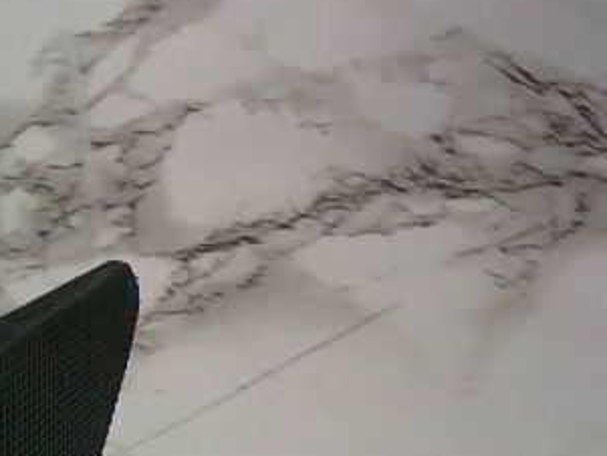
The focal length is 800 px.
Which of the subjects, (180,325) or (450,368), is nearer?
(450,368)

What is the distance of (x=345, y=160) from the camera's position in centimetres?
25.5

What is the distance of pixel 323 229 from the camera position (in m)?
0.257

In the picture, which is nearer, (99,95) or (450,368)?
(450,368)

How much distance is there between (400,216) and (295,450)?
8.2 cm

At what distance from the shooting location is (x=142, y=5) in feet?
0.971

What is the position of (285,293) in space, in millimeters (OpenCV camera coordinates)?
(-5, 21, 262)

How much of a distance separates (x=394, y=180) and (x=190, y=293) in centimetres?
8.2

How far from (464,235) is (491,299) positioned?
0.068 feet

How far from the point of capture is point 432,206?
0.242m

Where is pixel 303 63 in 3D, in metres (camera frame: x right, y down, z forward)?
(0.000, -0.055, 0.265)

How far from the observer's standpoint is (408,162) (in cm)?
24.6

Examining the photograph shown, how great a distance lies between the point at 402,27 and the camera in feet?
0.819

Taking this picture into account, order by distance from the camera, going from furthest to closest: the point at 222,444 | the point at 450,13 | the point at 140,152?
the point at 140,152
the point at 222,444
the point at 450,13

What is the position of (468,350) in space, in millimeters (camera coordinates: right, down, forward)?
(49, 36, 234)

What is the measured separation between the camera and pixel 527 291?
8.94 inches

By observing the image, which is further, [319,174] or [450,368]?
[319,174]

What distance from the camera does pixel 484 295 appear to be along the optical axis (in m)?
0.233

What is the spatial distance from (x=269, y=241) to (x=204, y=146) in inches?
1.66

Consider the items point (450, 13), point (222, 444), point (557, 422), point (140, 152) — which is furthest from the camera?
point (140, 152)

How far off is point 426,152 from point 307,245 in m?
0.049

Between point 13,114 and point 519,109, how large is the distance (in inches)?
7.83

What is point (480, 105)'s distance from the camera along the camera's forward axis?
237 mm
